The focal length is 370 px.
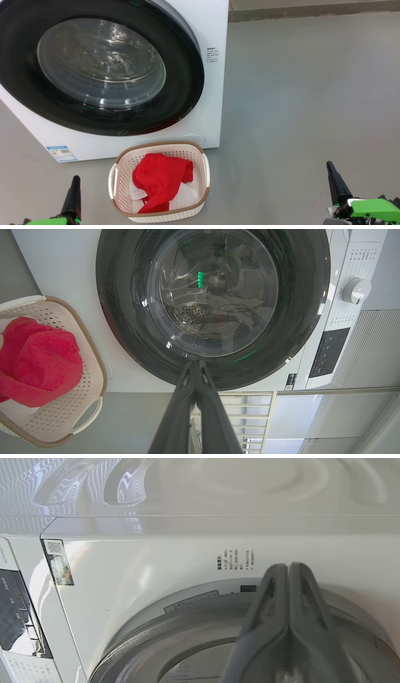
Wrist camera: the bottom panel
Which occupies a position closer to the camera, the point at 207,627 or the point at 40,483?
the point at 207,627

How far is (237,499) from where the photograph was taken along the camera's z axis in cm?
46.0

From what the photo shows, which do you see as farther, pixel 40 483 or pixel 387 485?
pixel 40 483

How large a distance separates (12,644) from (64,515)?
0.202m

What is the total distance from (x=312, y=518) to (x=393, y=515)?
0.104 m

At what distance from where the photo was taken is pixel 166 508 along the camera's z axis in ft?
1.513

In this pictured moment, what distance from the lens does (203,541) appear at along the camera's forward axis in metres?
0.423

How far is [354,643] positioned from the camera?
1.440ft

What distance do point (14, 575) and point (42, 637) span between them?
101 millimetres

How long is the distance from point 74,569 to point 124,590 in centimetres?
6.3

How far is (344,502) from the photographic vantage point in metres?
0.429

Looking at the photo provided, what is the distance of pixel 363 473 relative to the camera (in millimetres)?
470

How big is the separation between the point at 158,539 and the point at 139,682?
0.215 metres

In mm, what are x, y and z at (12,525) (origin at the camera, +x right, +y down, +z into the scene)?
(-213, -55, 465)

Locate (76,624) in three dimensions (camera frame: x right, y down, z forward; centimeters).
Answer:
(-15.4, 6.8, 52.2)

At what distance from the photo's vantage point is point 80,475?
0.567 meters

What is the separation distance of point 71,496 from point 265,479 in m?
0.259

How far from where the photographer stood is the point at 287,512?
428mm

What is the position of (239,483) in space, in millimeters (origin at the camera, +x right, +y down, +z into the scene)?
(53, -118, 485)

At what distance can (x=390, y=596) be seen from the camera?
0.445m

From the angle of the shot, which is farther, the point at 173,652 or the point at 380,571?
the point at 173,652
